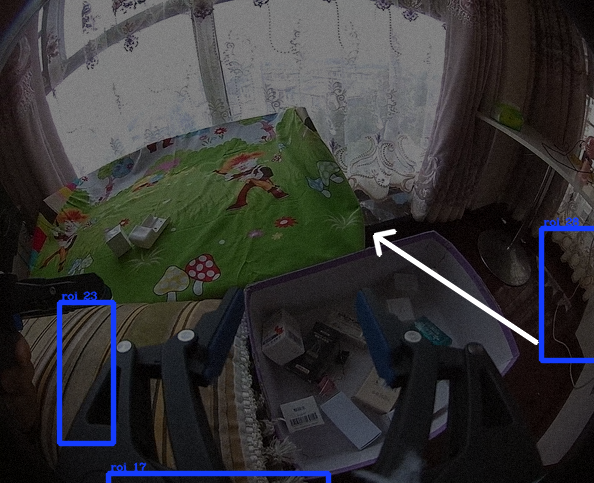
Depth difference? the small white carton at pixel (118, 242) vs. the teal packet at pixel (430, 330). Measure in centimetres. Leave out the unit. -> 5.4
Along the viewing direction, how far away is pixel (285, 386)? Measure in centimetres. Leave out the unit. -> 26.9
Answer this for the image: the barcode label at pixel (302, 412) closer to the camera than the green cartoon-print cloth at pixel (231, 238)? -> Yep.
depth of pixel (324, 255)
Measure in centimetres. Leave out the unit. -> 31.7
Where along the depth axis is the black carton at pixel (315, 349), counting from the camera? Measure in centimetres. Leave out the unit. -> 28.0
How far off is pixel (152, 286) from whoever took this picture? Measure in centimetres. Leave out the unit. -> 29.3
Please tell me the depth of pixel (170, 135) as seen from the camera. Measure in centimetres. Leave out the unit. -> 68.9
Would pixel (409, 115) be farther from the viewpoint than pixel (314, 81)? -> Yep.
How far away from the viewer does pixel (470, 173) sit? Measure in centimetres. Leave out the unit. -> 88.2
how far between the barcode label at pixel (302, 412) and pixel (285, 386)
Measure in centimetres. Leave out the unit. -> 7.9
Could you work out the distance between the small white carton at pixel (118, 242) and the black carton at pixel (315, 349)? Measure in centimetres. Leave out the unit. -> 39.5
